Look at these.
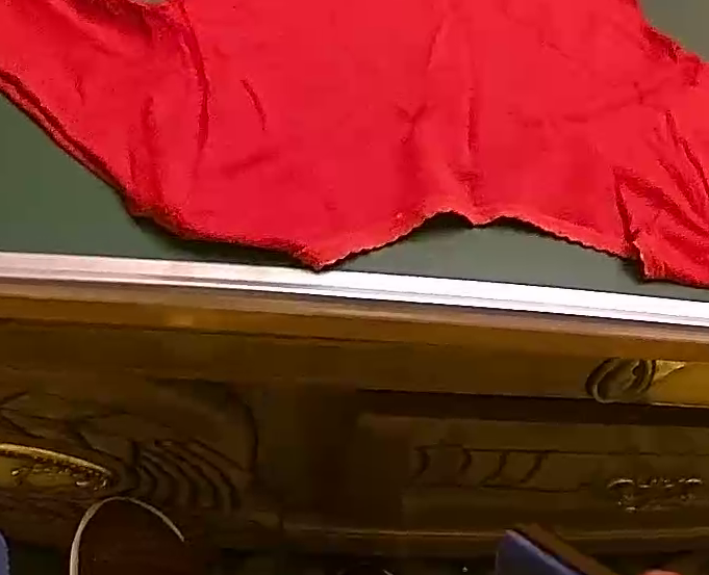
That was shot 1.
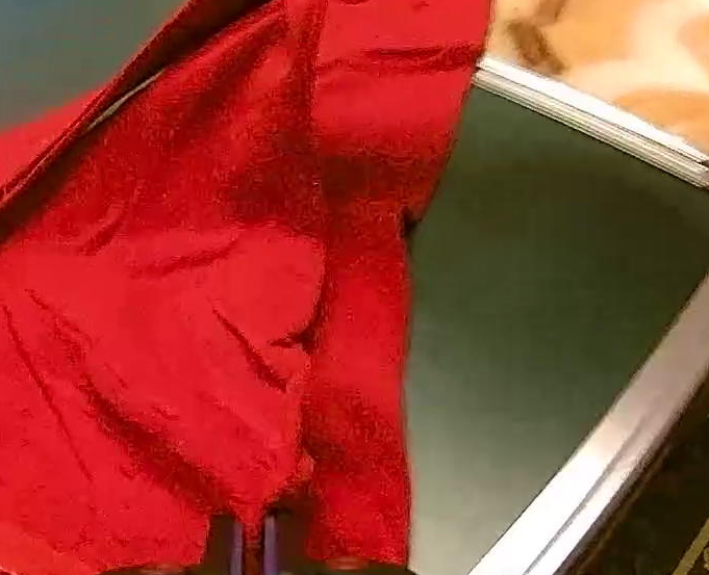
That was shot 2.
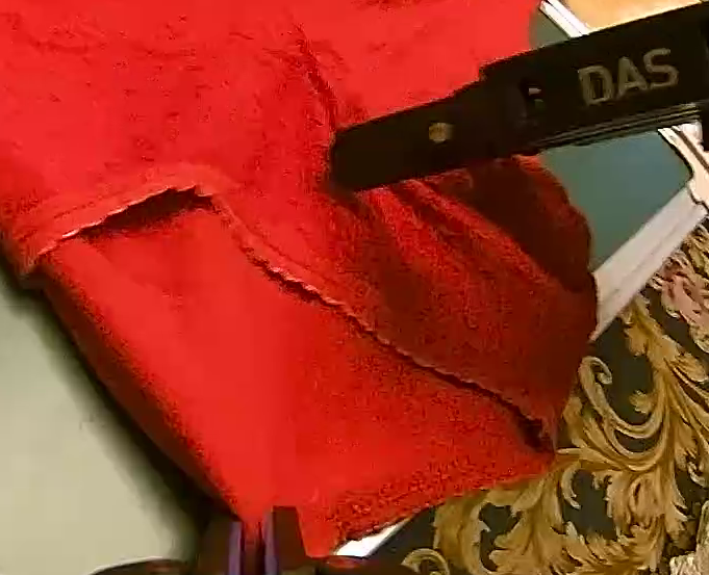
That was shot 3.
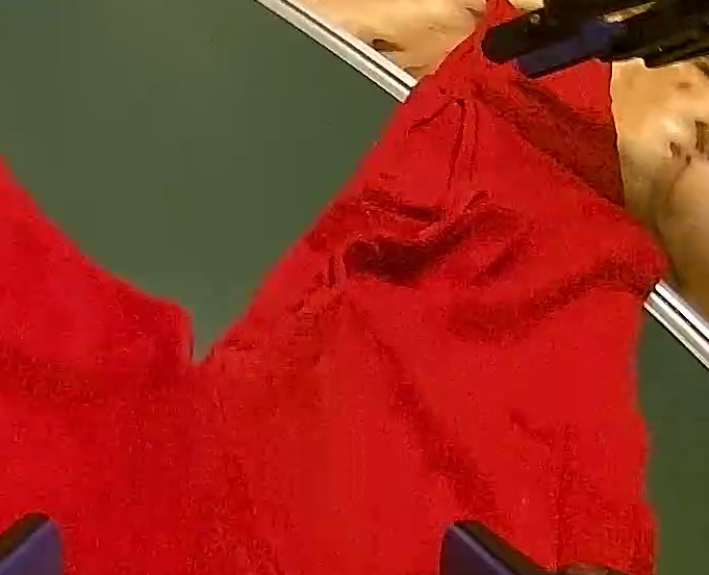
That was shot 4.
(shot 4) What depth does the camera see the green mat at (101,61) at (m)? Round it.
0.30 metres.
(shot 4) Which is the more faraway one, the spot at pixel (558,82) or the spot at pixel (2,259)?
The spot at pixel (558,82).
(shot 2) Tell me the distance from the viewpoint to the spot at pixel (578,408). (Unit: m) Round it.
0.23 metres.
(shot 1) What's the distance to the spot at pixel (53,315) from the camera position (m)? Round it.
0.39 metres.
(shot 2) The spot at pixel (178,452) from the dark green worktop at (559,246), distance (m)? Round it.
0.16 metres.
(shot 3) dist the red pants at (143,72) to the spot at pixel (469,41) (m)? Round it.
0.16 metres.
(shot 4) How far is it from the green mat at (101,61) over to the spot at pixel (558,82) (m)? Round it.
0.25 metres.
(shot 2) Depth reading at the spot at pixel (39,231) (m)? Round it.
0.29 metres.
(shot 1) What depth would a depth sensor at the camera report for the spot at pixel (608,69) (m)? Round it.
0.51 metres.
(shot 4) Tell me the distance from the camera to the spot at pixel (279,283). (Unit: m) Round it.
0.24 metres.
